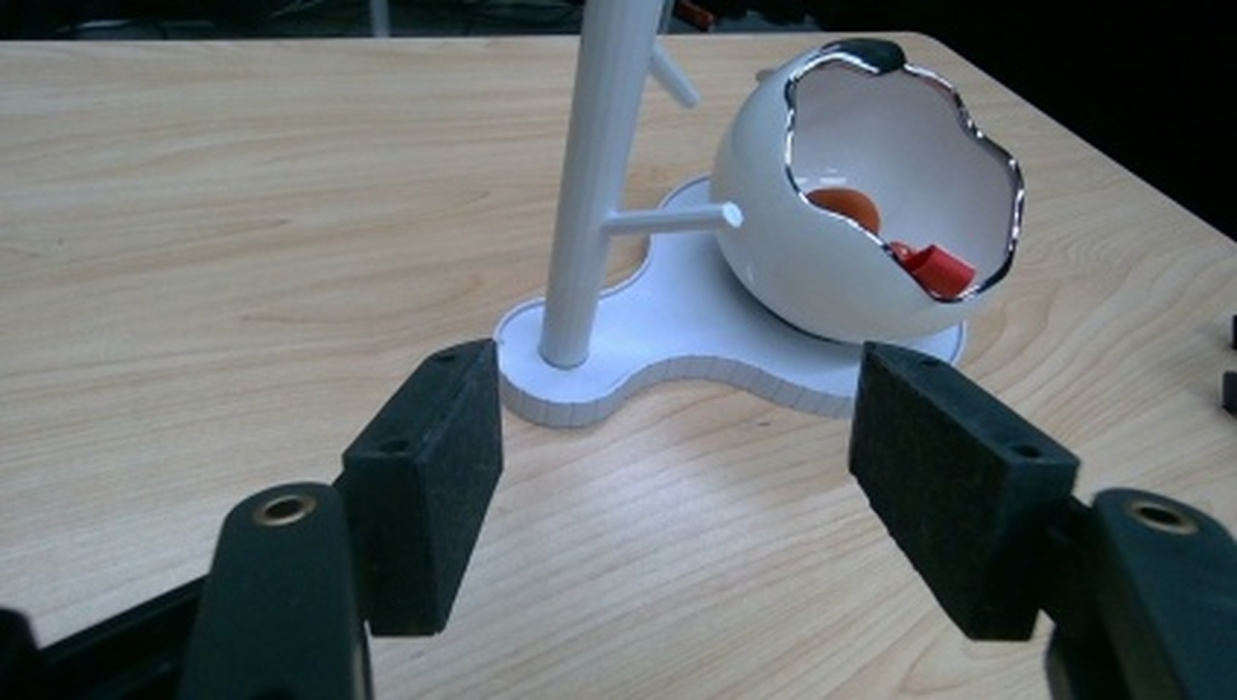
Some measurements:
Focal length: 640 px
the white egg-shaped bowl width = 124 mm.
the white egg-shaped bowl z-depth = 306 mm.
